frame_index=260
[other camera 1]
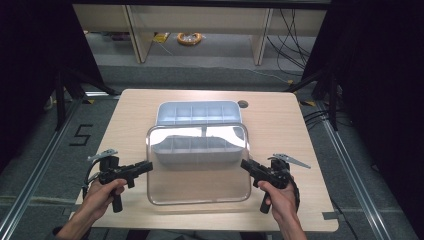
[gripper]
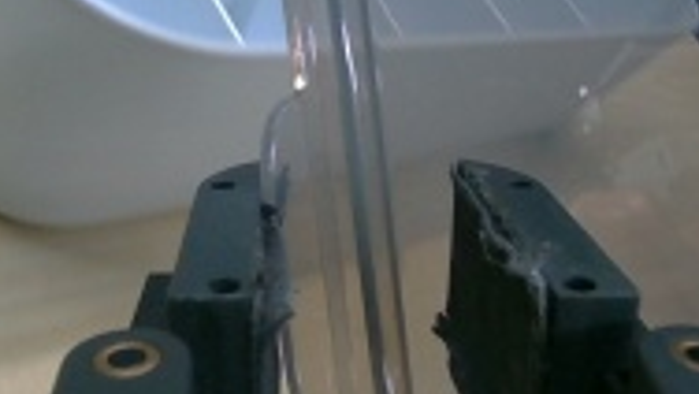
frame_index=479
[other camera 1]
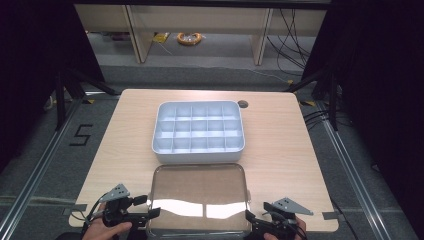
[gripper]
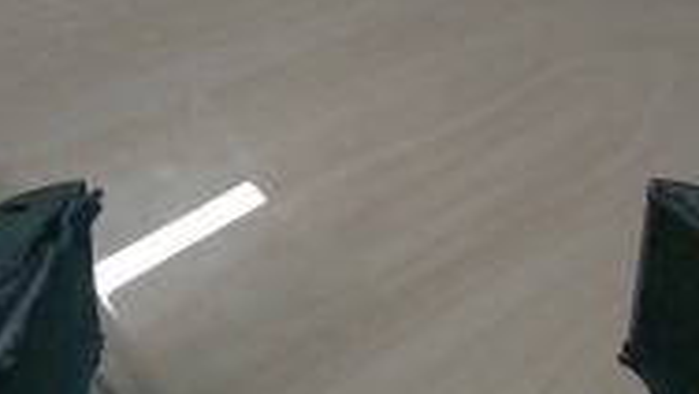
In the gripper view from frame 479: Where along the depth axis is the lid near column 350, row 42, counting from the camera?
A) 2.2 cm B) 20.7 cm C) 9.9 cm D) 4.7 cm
B
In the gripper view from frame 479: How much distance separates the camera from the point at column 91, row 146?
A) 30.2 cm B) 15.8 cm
B
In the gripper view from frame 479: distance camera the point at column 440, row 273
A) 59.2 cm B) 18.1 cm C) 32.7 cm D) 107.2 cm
B
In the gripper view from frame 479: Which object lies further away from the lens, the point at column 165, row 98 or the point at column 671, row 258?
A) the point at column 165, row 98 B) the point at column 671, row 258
A
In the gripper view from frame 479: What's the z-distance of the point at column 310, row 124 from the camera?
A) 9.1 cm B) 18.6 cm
B
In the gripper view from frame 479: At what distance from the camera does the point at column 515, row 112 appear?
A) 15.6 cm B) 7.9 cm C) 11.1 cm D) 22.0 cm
D
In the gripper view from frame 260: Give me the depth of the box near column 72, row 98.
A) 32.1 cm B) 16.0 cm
B
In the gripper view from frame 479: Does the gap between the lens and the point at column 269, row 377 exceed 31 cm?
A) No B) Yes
A
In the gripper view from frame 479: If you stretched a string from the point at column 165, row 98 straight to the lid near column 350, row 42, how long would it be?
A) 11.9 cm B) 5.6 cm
B
